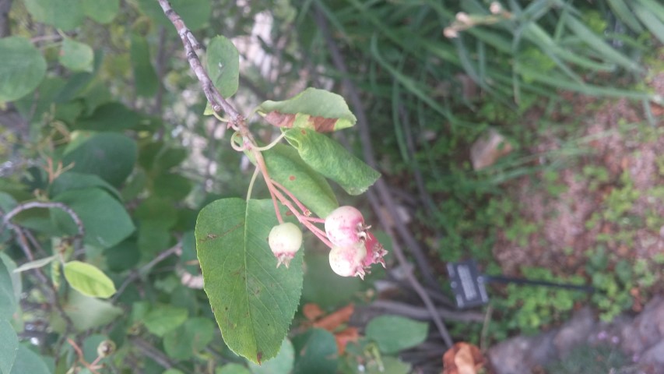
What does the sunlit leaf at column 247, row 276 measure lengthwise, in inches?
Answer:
Probably 1.8 inches.
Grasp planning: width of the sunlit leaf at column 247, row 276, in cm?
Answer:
About 2.8 centimeters, judging by the image.
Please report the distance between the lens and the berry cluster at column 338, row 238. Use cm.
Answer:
Somewhere near 18.9 centimeters.
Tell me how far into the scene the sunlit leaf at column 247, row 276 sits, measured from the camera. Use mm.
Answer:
Close to 201 millimeters.
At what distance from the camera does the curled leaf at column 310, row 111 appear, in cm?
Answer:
I'd estimate 20.0 centimeters.
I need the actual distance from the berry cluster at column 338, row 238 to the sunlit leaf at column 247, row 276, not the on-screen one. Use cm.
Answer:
Somewhere around 3.1 centimeters.
